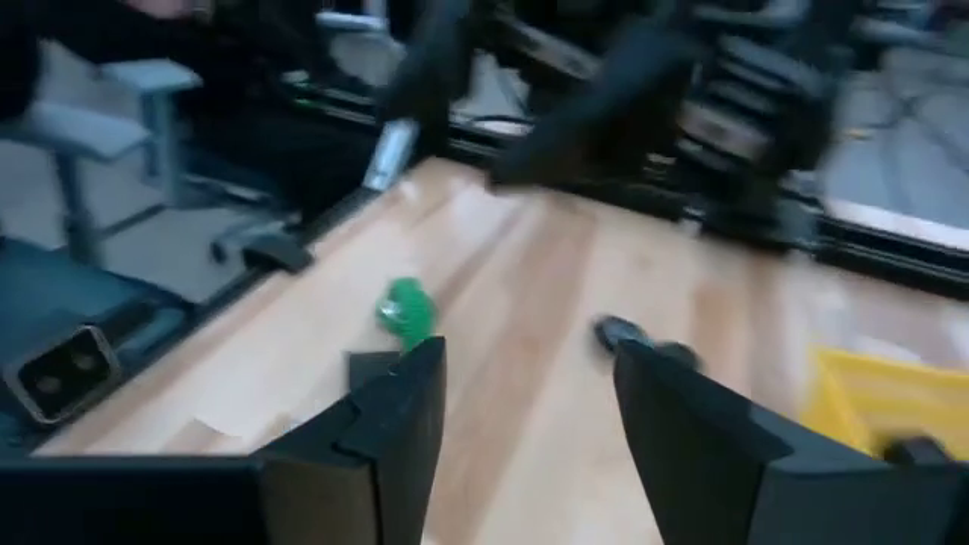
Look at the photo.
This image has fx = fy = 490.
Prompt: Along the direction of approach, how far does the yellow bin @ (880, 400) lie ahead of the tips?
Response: 6.5 inches.

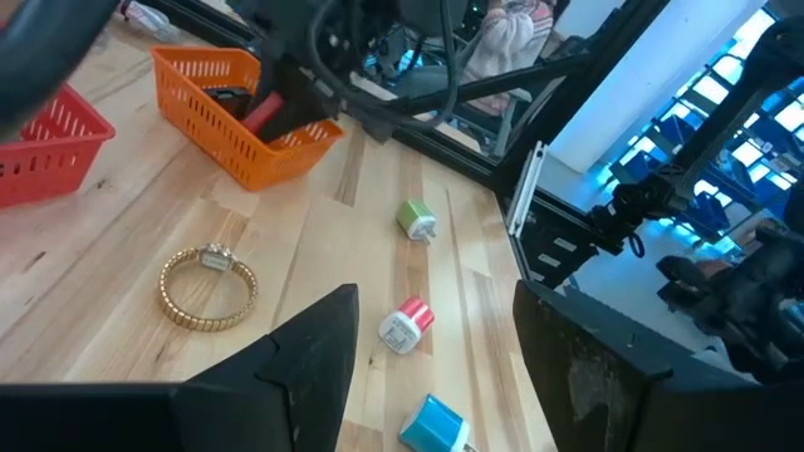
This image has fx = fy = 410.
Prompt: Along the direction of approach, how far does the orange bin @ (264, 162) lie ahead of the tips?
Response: 9.3 inches.

